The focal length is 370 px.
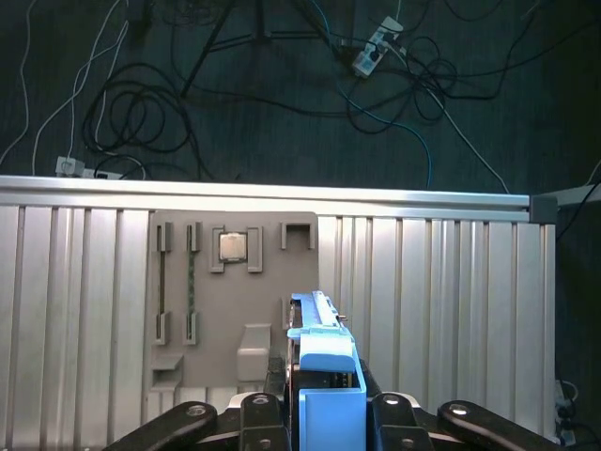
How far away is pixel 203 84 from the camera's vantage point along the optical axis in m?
1.300

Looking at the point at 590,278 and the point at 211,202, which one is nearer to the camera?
the point at 211,202

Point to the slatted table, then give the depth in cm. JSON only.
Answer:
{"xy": [441, 311], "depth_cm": 48.4}

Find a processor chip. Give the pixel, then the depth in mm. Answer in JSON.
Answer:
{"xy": [236, 246], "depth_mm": 453}

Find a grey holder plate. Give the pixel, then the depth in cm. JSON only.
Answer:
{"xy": [236, 315], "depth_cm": 45.7}

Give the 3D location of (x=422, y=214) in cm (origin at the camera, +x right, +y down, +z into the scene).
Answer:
(16.2, -2.3, 48.7)

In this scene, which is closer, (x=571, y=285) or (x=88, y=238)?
(x=88, y=238)

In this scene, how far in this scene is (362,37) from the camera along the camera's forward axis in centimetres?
133.5

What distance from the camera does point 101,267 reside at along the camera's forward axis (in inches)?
18.02

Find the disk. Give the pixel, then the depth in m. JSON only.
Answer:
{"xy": [324, 352], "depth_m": 0.122}

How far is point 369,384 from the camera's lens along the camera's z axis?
12.4cm

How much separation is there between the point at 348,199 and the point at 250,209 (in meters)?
0.127

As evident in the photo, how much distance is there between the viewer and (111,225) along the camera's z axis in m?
0.461

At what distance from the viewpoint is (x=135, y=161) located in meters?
1.278

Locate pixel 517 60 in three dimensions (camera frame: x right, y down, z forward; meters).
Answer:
(0.822, -0.645, 1.381)

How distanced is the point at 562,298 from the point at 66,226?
5.079 ft

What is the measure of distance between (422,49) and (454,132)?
325mm

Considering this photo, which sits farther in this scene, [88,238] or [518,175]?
[518,175]

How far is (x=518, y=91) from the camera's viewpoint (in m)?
1.378

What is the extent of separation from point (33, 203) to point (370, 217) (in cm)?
42.3

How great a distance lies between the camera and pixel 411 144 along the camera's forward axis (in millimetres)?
1342
